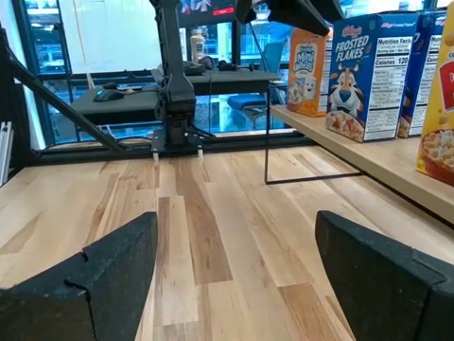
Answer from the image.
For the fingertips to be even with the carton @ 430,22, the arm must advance 22 cm.
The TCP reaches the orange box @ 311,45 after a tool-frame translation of 13 cm right, 7 cm up and 36 cm forward.
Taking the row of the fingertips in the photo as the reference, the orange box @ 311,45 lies above it.
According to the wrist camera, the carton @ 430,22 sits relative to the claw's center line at 9 cm up.
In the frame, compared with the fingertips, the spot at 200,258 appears lower.
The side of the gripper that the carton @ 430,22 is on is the right.
